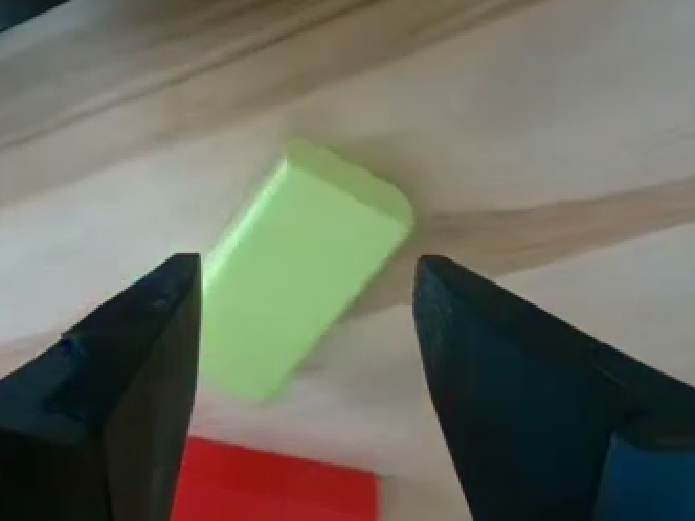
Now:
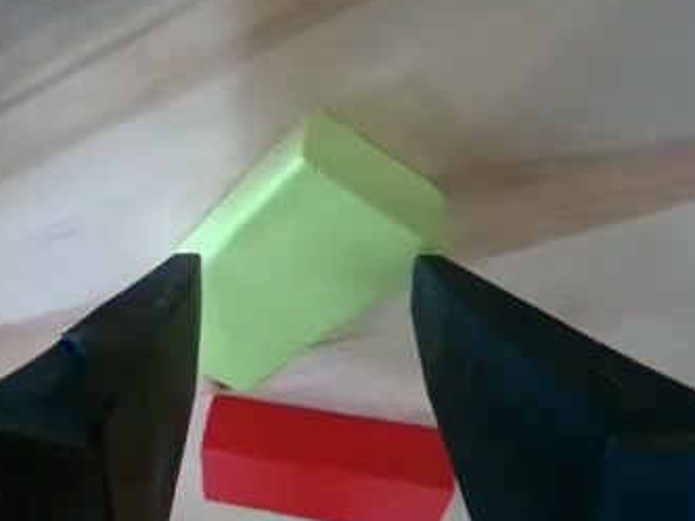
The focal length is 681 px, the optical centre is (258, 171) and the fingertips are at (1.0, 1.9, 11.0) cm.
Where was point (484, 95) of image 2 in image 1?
[438, 154]
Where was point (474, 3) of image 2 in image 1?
[438, 83]
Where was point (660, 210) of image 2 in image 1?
[549, 263]
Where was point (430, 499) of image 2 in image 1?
out of view
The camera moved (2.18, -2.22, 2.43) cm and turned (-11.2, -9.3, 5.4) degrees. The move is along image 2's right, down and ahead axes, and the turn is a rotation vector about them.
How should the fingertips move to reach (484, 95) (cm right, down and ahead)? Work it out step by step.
In image 1: (438, 154)
Lens distortion: small
With the camera's turn undone = (438, 154) rotated by (11.2, 9.3, -5.4) degrees = (561, -11)
Disparity in y = -11 - 95 = -106 px
Pixels from centre = -11 - 171 = -182 px
Depth = (focal length * move down - pixels from centre * move ahead) / disparity = (681 * (-2.22) - (-182) * 2.43) / (-106) = (-1511.82 - (-442.26)) / (-106) = -1069.56 / (-106) = 10.1 cm
Right of the camera = (x - centre x) * depth / focal length = (484 - 258) * 10.1 / 681 = 3.4 cm
Down from the camera = (y - centre y) * depth / focal length = (95 - 171) * 10.1 / 681 = -1.1 cm
From the fingertips = (right, down, depth) - fingertips = (3.4, -1.1, 10.1) - (1.0, 1.9, 11.0) = (2.4, -3.0, -0.9) cm
Between the fingers? no
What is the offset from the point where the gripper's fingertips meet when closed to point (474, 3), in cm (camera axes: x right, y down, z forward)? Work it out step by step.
In image 1: (438, 83)
Lens distortion: small
With the camera's turn undone = (438, 83) rotated by (11.2, 9.3, -5.4) degrees = (559, -92)
Disparity in y = -92 - 3 = -95 px
Pixels from centre = -92 - 171 = -263 px
Depth = (focal length * move down - pixels from centre * move ahead) / disparity = (681 * (-2.22) - (-263) * 2.43) / (-95) = (-1511.82 - (-639.09)) / (-95) = -872.73 / (-95) = 9.2 cm
Right of the camera = (x - centre x) * depth / focal length = (474 - 258) * 9.2 / 681 = 2.9 cm
Down from the camera = (y - centre y) * depth / focal length = (3 - 171) * 9.2 / 681 = -2.3 cm
From the fingertips = (right, down, depth) - fingertips = (2.9, -2.3, 9.2) - (1.0, 1.9, 11.0) = (1.9, -4.2, -1.8) cm
Between the fingers? no
